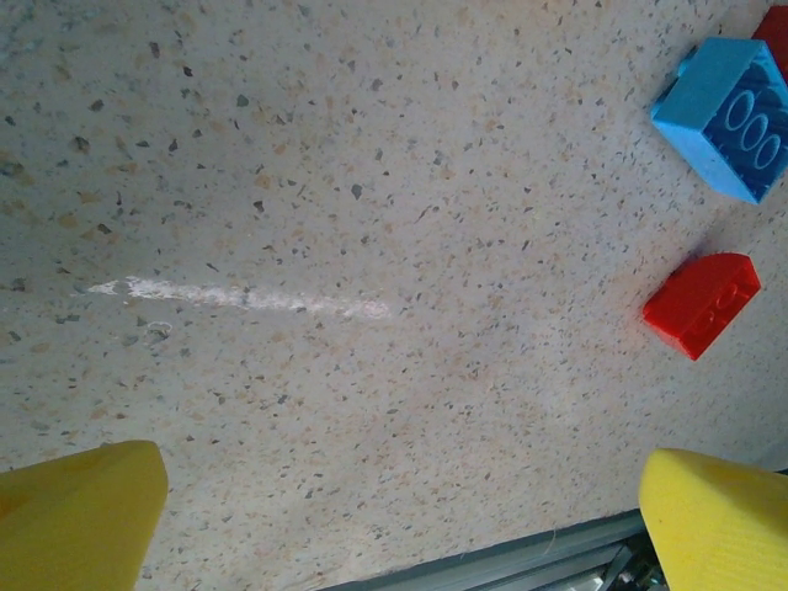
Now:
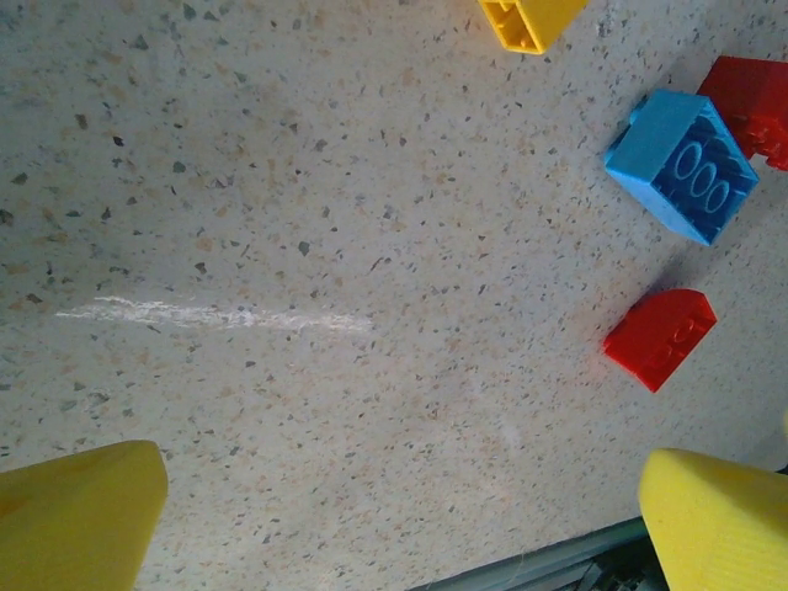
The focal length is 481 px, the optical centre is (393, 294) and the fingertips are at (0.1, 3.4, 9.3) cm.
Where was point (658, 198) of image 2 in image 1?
[708, 149]
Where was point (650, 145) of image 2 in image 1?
[701, 94]
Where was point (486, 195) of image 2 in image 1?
[533, 145]
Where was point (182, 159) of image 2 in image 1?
[246, 93]
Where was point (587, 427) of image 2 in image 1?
[623, 399]
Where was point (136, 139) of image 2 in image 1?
[202, 69]
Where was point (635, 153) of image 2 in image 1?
[685, 103]
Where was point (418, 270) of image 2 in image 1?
[464, 220]
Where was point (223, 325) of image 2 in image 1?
[277, 267]
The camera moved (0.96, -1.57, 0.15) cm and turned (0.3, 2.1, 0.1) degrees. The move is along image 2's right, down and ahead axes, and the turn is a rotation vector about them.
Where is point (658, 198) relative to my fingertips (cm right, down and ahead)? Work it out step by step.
Match in image 1: (708, 149)
Lens distortion: small
Without the rotation = (708, 149) rotated by (-0.3, -2.1, -0.1) degrees = (683, 154)
Shift in y = 154 - 198 = -44 px
Pixels from centre = 154 - 294 = -140 px
Depth = (focal length × move down - pixels from centre × move ahead) / shift = (481 × (-1.57) - (-140) × 0.15) / (-44) = (-755.17 - (-21)) / (-44) = -734.17 / (-44) = 16.7 cm
Right of the camera = (x - centre x) × depth / focal length = (658 - 393) × 16.7 / 481 = 9.2 cm
Down from the camera = (y - centre y) × depth / focal length = (198 - 294) × 16.7 / 481 = -3.3 cm
From the fingertips = (right, down, depth) - fingertips = (9.2, -3.3, 16.7) - (0.1, 3.4, 9.3) = (9.1, -6.7, 7.4) cm
Between the fingers? no
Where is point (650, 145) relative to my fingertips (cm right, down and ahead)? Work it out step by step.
Match in image 1: (701, 94)
Lens distortion: small
Without the rotation = (701, 94) rotated by (-0.3, -2.1, -0.1) degrees = (676, 101)
Shift in y = 101 - 145 = -44 px
Pixels from centre = 101 - 294 = -193 px
Depth = (focal length × move down - pixels from centre × move ahead) / shift = (481 × (-1.57) - (-193) × 0.15) / (-44) = (-755.17 - (-28.95)) / (-44) = -726.22 / (-44) = 16.5 cm
Right of the camera = (x - centre x) × depth / focal length = (650 - 393) × 16.5 / 481 = 8.8 cm
Down from the camera = (y - centre y) × depth / focal length = (145 - 294) × 16.5 / 481 = -5.1 cm
From the fingertips = (right, down, depth) - fingertips = (8.8, -5.1, 16.5) - (0.1, 3.4, 9.3) = (8.7, -8.5, 7.2) cm
Between the fingers? no
